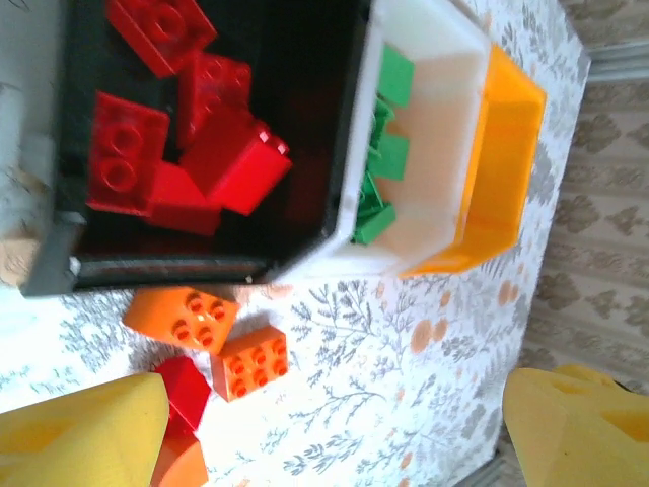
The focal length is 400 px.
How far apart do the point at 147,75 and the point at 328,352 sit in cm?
24.2

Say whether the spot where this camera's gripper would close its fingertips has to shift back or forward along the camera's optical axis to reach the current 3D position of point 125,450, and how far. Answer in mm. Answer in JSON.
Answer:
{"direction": "back", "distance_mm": 18}

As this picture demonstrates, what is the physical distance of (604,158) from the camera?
0.667 meters

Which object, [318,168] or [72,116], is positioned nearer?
[72,116]

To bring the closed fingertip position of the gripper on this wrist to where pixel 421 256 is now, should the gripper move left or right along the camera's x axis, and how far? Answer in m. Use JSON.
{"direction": "right", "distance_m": 0.067}

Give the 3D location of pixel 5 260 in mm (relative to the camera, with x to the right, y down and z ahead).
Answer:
(-142, 7, 172)

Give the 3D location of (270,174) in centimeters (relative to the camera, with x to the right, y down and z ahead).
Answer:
(-3.0, -3.6, 20.3)

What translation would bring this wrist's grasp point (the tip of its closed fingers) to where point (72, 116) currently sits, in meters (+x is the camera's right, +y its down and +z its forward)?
(-0.075, -0.071, 0.018)

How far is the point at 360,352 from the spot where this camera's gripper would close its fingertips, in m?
0.282

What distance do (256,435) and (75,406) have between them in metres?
0.249

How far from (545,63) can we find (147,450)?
2.032ft

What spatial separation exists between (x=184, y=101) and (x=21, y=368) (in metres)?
0.150

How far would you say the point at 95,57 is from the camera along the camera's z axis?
4.44 inches

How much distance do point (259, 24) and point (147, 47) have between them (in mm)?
76

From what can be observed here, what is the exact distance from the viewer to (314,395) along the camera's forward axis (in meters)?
0.333

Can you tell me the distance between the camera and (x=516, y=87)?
12.28 inches

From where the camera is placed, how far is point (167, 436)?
223 millimetres

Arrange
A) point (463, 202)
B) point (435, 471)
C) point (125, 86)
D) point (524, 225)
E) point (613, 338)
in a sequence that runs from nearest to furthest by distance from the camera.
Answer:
point (125, 86)
point (463, 202)
point (435, 471)
point (524, 225)
point (613, 338)

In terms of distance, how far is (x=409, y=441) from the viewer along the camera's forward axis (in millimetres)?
470

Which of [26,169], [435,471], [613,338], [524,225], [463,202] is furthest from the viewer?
[613,338]

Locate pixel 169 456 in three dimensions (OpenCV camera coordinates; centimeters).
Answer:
(-8.8, 11.8, 21.8)

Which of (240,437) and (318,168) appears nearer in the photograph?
(318,168)

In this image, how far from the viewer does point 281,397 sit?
306mm

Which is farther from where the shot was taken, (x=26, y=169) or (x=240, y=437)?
(x=240, y=437)

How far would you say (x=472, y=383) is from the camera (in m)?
0.567

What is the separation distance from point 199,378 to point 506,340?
541mm

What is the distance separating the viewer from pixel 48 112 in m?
0.171
